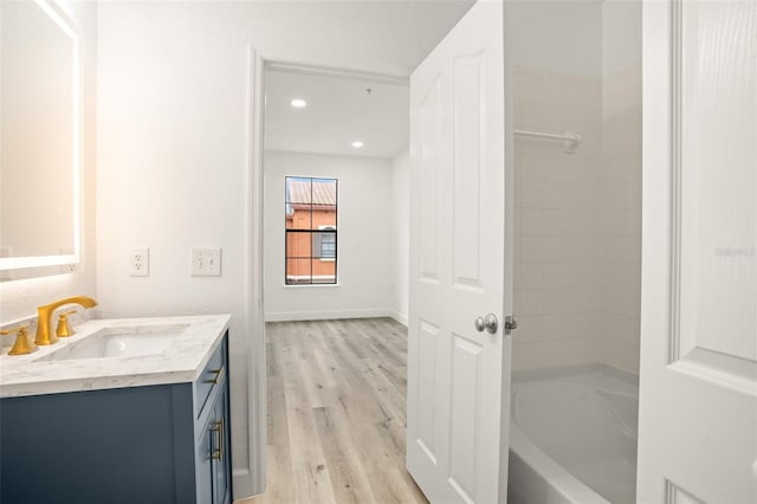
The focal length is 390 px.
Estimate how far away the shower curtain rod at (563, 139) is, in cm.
208.4
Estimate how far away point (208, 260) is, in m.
1.766
